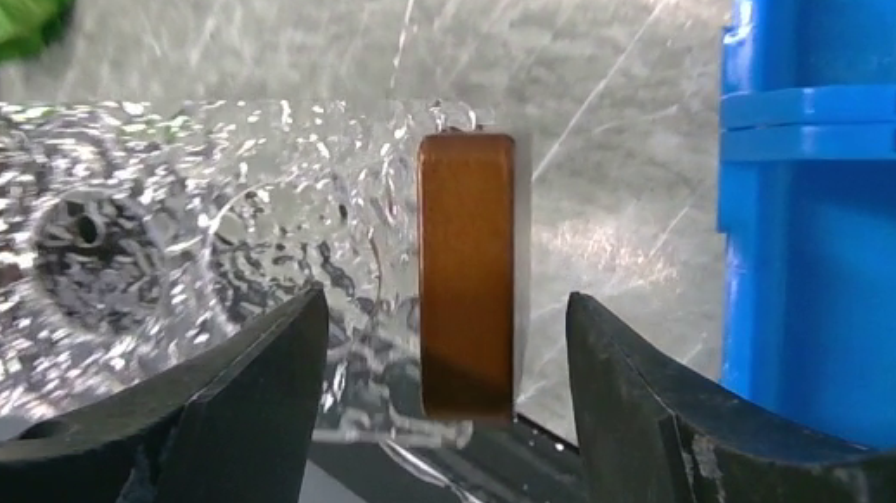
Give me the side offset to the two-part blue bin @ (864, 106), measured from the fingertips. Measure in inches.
Right by 5in
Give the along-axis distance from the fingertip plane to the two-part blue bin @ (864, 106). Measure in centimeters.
About 7cm
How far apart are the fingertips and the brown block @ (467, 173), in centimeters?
About 4cm
